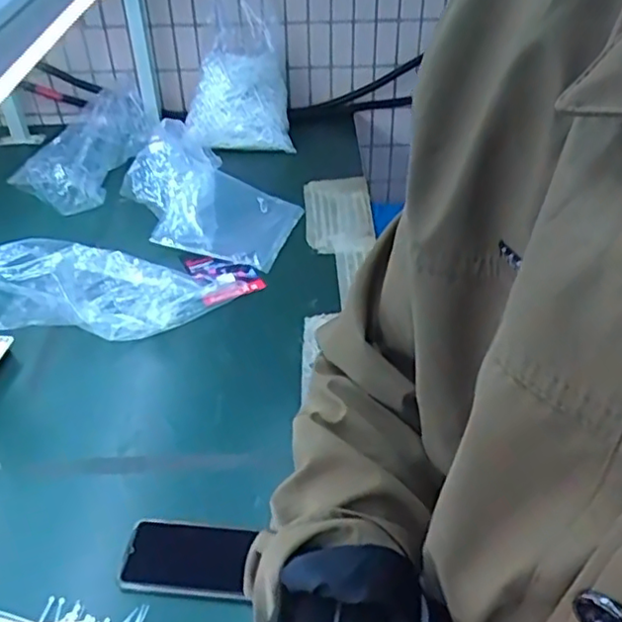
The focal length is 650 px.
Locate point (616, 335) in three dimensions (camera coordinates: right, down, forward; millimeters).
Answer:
(90, 7, 190)

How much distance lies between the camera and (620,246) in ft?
0.613

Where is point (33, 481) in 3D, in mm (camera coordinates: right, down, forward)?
(-339, 207, 792)

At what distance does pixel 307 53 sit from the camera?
126.7 centimetres

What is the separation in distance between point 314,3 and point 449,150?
1.051 meters

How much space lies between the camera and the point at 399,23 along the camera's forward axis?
4.090 ft

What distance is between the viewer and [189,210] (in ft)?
3.598

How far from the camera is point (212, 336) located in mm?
949

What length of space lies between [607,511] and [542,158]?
0.130 metres

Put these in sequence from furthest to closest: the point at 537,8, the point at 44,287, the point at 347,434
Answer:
the point at 44,287 > the point at 347,434 > the point at 537,8

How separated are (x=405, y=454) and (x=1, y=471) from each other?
598 mm

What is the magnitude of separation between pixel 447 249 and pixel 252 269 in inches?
30.23

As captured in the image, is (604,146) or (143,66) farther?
(143,66)

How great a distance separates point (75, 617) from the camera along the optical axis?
25.06 inches

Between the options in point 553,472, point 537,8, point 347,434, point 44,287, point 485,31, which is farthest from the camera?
point 44,287

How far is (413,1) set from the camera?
122.0 cm

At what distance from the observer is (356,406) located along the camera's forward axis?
0.376 meters

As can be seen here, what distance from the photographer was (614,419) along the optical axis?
200mm

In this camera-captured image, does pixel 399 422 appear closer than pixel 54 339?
Yes

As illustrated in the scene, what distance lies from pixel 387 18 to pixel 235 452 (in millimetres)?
890

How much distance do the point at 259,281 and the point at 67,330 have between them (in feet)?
0.967

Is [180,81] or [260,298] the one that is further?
[180,81]

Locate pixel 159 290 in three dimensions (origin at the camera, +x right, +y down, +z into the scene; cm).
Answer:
(-22.1, -3.1, 94.4)
